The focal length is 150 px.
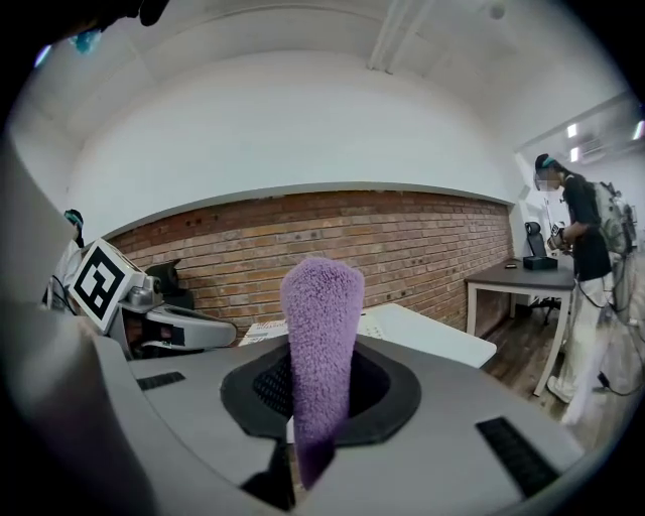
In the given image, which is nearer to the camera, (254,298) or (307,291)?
(307,291)

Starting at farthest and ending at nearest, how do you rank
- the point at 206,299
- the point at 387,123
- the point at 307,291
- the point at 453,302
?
the point at 453,302
the point at 387,123
the point at 206,299
the point at 307,291

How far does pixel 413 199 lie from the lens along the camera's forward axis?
3.031ft

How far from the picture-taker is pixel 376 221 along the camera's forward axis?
2.864 ft

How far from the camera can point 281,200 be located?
0.800 metres

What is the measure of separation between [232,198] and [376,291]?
3.060ft

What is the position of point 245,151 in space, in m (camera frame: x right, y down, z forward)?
(-0.398, -0.538, 0.635)

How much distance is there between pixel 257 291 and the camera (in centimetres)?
75.6

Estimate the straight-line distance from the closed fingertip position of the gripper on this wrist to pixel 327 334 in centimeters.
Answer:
4.5

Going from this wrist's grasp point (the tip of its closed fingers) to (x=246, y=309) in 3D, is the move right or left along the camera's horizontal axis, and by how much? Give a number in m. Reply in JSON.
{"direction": "left", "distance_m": 0.406}

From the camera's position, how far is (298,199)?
814mm

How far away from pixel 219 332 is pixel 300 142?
87.0 centimetres

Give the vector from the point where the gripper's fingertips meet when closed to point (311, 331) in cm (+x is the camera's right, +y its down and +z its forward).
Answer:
(0.2, -1.9, -4.0)

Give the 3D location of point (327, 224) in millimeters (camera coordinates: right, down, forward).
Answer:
(19, -182, 829)

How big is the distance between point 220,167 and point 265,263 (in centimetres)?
55.2

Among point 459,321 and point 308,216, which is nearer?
point 308,216

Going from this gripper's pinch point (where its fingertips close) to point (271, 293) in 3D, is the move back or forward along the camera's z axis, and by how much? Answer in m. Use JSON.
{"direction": "forward", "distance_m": 0.659}

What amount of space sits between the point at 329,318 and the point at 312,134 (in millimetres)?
935

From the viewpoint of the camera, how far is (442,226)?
0.953 meters

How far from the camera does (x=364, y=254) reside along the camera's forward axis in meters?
0.849

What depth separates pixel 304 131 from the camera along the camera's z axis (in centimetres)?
68.6

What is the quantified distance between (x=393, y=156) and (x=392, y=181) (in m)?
0.184

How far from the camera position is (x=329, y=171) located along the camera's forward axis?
27.51 inches

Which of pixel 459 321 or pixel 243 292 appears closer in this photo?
pixel 243 292

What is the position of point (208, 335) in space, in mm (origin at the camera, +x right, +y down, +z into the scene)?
(-124, 84, 130)

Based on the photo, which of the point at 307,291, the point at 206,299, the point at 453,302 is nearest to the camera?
the point at 307,291

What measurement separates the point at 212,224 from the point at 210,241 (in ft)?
0.322
